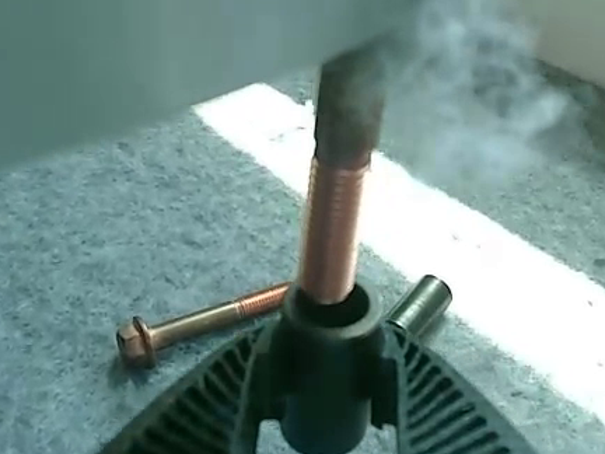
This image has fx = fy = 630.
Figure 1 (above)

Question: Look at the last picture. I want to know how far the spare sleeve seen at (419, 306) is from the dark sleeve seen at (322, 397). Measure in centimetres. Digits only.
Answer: 15.1

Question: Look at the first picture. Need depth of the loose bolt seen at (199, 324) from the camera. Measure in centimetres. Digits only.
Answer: 25.7

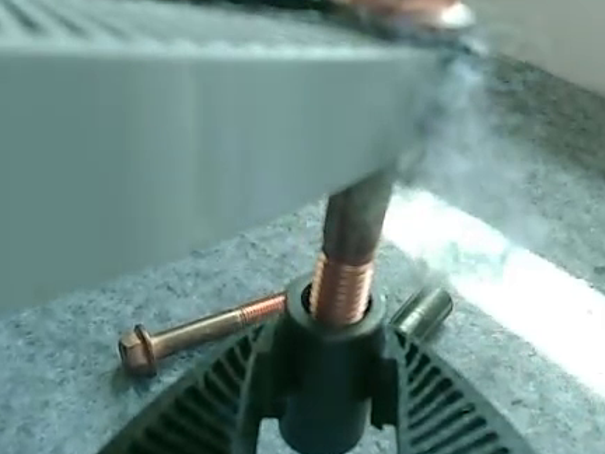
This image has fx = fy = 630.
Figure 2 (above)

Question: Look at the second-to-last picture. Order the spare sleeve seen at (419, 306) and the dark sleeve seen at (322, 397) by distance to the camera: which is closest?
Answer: dark sleeve

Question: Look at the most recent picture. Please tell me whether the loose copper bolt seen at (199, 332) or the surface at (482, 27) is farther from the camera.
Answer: surface at (482, 27)

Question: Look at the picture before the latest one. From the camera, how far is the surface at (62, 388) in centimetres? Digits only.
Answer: 24.2

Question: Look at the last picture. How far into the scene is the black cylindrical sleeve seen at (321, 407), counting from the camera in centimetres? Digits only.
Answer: 11.9

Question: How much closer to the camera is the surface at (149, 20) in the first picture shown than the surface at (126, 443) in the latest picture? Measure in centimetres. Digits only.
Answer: 2.7

